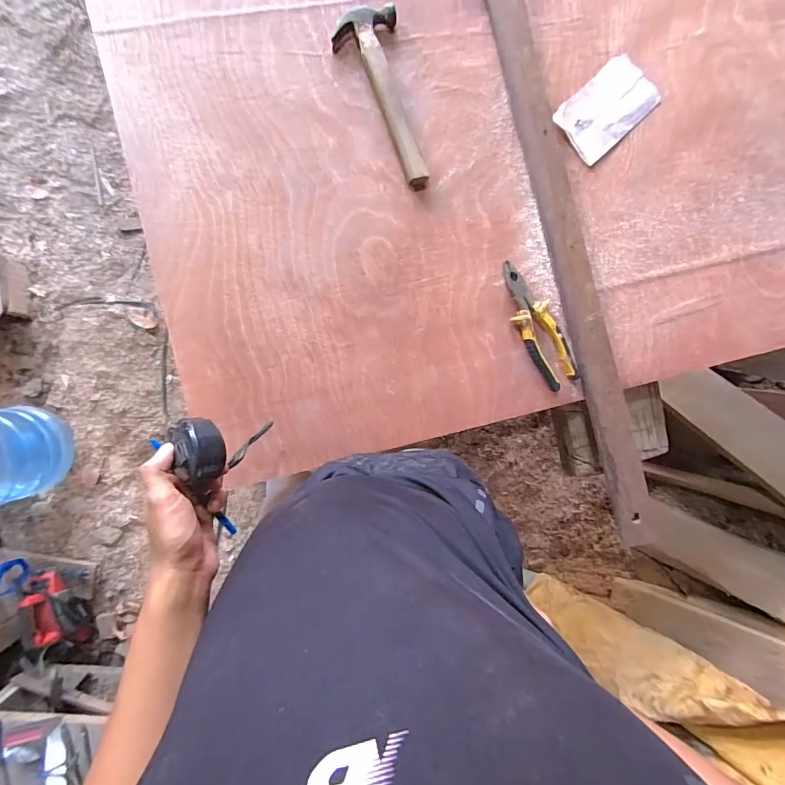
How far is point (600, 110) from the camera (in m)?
0.646
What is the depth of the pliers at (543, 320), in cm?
63.4
